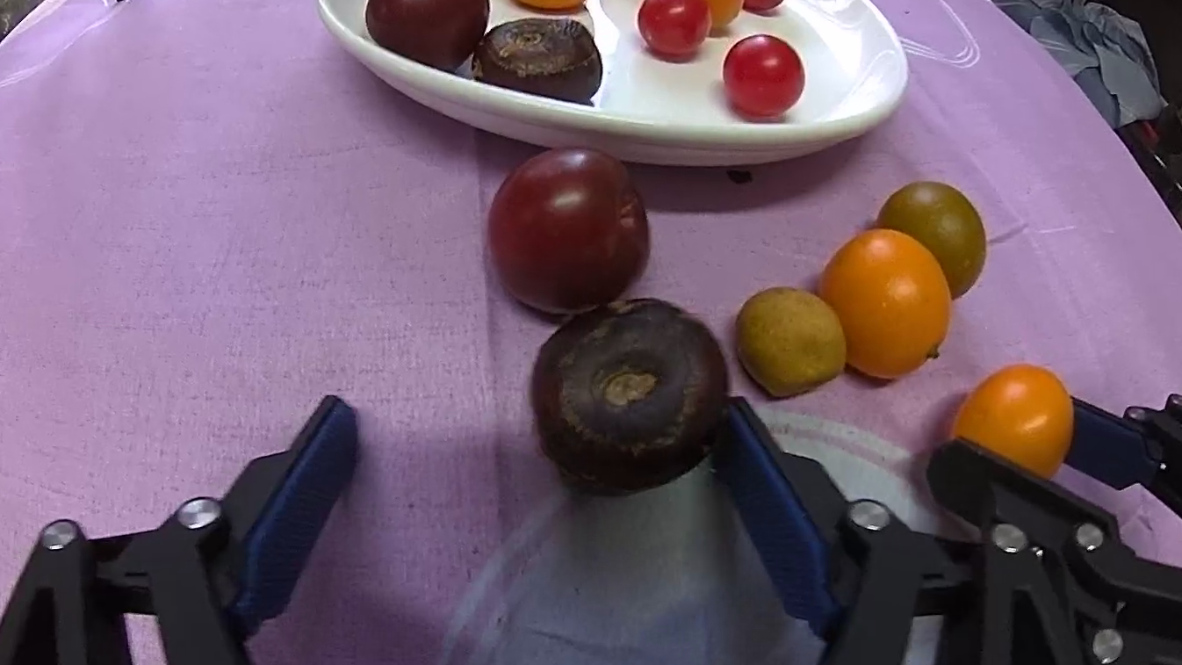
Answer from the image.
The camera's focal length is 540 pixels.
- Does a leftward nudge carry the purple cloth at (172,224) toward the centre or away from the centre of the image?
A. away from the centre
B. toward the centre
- A
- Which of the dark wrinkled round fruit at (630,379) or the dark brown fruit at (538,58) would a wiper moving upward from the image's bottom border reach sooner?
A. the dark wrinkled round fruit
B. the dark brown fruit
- A
